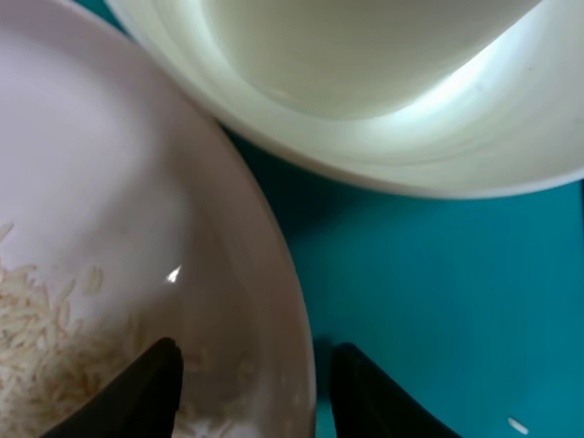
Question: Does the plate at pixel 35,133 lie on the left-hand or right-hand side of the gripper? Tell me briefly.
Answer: That's left.

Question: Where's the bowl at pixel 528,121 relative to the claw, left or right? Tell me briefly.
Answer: Right, that's it.

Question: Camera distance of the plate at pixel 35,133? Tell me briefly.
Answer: 9.4 cm or so.

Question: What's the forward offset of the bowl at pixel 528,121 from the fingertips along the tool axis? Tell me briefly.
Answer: Around 1.5 cm to go.

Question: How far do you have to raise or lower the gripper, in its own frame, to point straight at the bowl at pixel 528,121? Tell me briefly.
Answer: It's 5.4 cm up in the gripper's frame.

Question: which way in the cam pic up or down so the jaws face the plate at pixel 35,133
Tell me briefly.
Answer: Shift up.

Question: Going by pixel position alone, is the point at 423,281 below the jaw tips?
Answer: No.

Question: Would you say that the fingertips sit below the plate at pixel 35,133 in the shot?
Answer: Yes.

